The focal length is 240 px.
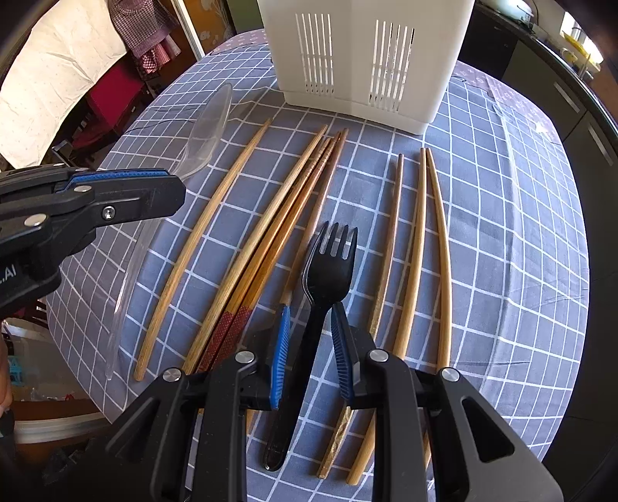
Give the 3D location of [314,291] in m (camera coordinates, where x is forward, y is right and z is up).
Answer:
(0.128, 0.004, -0.020)

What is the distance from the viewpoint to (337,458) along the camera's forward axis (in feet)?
0.343

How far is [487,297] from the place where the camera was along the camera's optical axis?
12.4cm

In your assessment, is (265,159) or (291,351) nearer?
(291,351)

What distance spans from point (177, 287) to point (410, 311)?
0.494 feet

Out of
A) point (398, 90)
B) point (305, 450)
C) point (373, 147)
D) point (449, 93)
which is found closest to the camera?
point (305, 450)

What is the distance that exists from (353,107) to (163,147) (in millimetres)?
189

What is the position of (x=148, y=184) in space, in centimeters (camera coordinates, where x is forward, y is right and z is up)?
(7.6, -6.3, 2.8)

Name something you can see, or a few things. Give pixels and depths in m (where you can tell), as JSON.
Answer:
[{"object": "caddy", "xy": [367, 54], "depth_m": 0.113}, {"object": "red chair", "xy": [112, 100]}, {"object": "black plastic fork", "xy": [328, 267], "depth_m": 0.132}, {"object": "spoon", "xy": [209, 128], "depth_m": 0.194}]

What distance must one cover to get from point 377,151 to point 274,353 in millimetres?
157

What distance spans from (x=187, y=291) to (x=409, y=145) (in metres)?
0.200

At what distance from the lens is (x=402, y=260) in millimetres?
138

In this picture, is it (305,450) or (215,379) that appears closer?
(215,379)

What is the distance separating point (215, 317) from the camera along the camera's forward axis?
135 millimetres

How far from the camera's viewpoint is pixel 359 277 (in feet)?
0.453

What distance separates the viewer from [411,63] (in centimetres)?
10.6

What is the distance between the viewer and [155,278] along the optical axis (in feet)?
0.495

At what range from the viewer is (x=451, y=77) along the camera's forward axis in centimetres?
19.8
